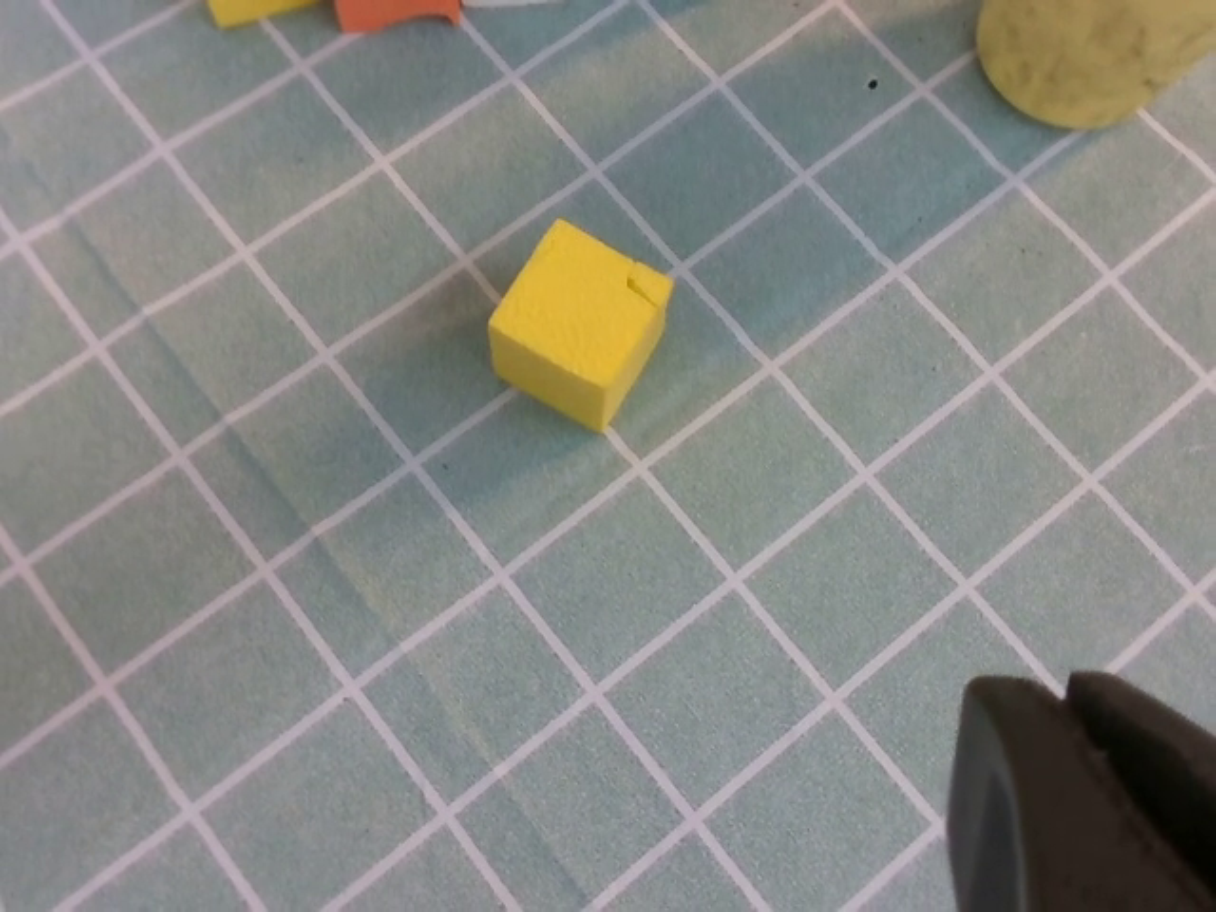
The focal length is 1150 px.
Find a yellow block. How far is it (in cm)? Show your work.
Location: (576, 327)
Endpoints: (536, 398), (617, 254)
Span in the image = sqrt((617 - 536)^2 + (398 - 254)^2) = 165 px
Physical span: about 4.7 cm
Distance = focal length * physical span / span in the image = 1150 * 4.7 / 165 = 32.8 cm
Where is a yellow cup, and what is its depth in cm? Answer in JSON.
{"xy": [1078, 65], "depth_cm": 33.3}
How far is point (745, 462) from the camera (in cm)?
33.0
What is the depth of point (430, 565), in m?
0.317
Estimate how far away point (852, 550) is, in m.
0.323
